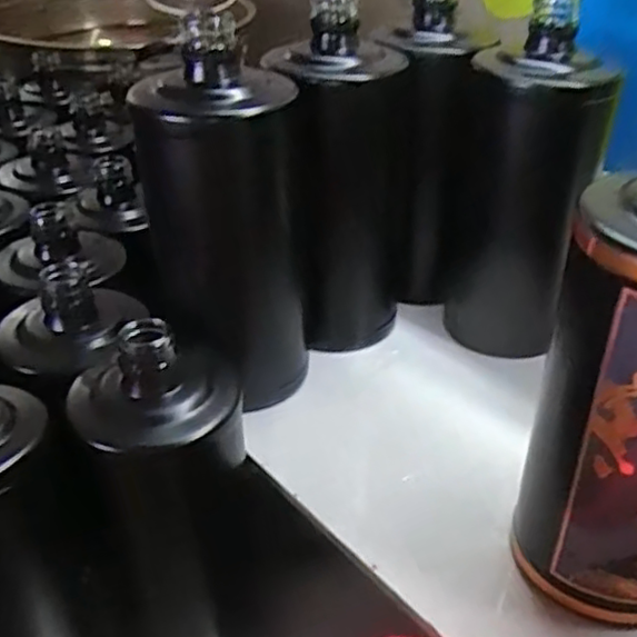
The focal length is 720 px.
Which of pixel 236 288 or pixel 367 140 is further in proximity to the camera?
pixel 236 288

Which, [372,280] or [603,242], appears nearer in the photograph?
[603,242]

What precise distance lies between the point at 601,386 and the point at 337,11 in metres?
0.247

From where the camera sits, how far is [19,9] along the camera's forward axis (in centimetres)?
93.2

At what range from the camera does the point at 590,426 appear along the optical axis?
0.811 feet

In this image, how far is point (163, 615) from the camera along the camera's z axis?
52.5cm

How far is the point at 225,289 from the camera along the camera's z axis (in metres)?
0.444

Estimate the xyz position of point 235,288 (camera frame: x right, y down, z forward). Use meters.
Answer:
(-0.051, -0.018, 0.445)

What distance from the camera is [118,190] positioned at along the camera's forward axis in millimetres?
503

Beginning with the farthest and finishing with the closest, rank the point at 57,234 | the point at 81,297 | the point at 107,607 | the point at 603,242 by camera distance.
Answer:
the point at 107,607, the point at 57,234, the point at 81,297, the point at 603,242

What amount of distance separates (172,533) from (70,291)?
223mm

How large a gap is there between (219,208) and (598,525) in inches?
9.63

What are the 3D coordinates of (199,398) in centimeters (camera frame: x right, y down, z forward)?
(-5.4, 3.7, 33.1)

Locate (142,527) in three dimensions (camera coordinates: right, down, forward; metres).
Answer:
(-0.125, 0.149, 0.512)

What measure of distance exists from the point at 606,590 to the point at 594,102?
0.243 metres

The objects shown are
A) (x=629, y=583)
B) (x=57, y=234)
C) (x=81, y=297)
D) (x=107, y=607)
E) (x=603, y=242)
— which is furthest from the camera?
(x=107, y=607)

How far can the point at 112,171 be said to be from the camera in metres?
0.505

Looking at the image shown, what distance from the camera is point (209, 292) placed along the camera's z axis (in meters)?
0.444

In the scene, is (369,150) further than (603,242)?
Yes

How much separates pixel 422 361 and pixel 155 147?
20.5 cm

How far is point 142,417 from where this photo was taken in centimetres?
32.0

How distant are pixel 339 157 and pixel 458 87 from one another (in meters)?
0.080

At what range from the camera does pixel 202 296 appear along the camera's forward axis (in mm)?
445
